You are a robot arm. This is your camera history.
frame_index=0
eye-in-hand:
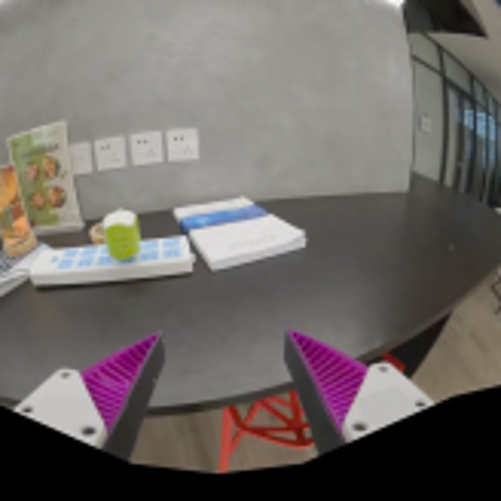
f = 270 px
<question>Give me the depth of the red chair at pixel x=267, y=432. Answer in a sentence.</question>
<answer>The red chair at pixel x=267, y=432 sits about 0.39m away.</answer>
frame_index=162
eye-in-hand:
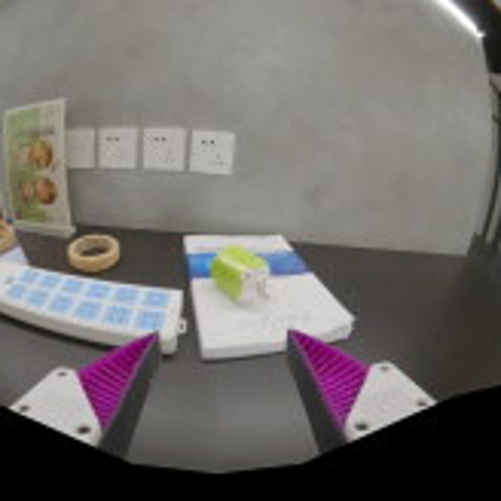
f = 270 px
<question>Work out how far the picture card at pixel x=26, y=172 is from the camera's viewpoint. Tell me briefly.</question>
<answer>Roughly 0.43m from the viewpoint.</answer>
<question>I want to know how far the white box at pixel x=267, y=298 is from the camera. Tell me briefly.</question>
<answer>Looks like 0.40m.</answer>
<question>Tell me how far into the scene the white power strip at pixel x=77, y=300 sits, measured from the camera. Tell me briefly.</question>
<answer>Roughly 0.29m from the viewpoint.</answer>
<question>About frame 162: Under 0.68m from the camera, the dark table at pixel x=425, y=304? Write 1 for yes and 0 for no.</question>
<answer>1</answer>
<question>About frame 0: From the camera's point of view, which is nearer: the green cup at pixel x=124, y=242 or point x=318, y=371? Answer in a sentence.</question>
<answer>Pretty sure it's point x=318, y=371.</answer>
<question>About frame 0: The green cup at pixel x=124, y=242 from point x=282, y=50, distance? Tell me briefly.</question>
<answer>Best guess: 0.71m.</answer>
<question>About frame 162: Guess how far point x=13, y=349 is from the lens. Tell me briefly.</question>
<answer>Looks like 0.22m.</answer>
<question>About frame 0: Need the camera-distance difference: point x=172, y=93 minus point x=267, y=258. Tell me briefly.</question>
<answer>Around 0.08m, I think.</answer>
